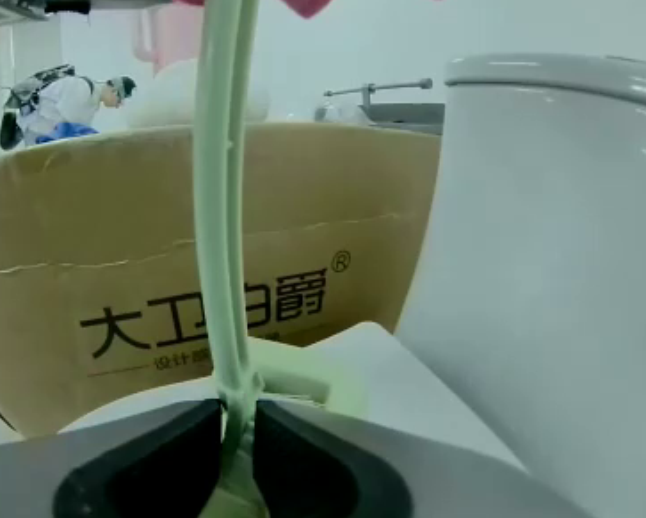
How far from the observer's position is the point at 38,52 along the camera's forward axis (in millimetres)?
1693

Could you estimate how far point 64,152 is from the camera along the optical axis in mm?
170

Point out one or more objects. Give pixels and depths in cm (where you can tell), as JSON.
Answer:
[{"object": "cardboard box", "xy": [159, 269], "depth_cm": 27.5}, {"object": "toilet brush", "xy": [228, 145]}, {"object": "white toilet", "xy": [620, 305]}]

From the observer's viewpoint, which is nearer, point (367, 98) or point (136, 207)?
point (136, 207)

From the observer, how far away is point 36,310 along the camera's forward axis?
198 millimetres

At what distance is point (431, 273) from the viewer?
0.32 meters

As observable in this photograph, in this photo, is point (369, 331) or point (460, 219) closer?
point (460, 219)

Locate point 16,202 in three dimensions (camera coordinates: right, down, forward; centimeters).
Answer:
(-30.1, -6.6, 15.3)

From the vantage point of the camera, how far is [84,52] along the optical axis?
2.04 meters

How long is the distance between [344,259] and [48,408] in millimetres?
550

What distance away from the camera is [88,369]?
262 millimetres

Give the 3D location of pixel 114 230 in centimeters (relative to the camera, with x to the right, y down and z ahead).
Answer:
(-21.9, -3.4, 22.8)

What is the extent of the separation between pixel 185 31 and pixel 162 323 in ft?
1.47

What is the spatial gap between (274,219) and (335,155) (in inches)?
4.41

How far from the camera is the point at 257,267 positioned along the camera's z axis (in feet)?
1.16

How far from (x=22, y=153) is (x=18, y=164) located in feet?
0.04

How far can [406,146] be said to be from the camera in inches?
15.69

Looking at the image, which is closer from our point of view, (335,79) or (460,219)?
(460,219)
